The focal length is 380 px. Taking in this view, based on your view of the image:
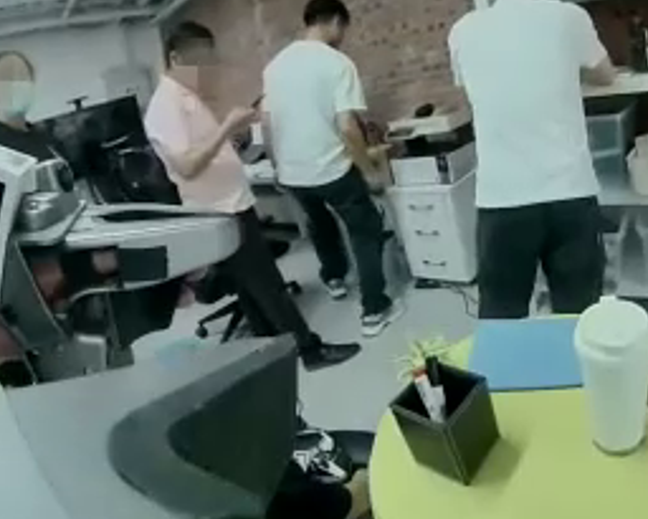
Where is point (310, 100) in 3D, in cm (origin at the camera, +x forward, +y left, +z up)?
(163.4, 9.3, 66.2)

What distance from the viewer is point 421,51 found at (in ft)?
6.767

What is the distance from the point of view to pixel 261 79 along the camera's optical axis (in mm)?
3351

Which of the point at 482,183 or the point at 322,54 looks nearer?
the point at 482,183

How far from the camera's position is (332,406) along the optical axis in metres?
1.692

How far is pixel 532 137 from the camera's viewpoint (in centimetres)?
77.7

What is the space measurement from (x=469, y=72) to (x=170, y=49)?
1.226m

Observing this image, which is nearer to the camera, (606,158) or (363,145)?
(606,158)

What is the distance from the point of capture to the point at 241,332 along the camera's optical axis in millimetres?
2453

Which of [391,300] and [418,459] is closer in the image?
[418,459]

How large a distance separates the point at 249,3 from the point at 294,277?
2.337m

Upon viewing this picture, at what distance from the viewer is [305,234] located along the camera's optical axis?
352.1 centimetres

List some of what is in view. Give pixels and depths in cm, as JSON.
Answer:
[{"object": "black box", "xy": [446, 429], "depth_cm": 42.5}, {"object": "white bottle", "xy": [613, 381], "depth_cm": 32.1}, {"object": "blue folder", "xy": [527, 353], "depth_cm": 59.0}]

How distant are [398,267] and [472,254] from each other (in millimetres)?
562

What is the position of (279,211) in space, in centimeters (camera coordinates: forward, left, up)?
(363.9, 39.7, 41.4)

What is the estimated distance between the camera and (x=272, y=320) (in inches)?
75.25

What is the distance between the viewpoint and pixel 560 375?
525 millimetres

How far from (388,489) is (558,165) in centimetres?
75.2
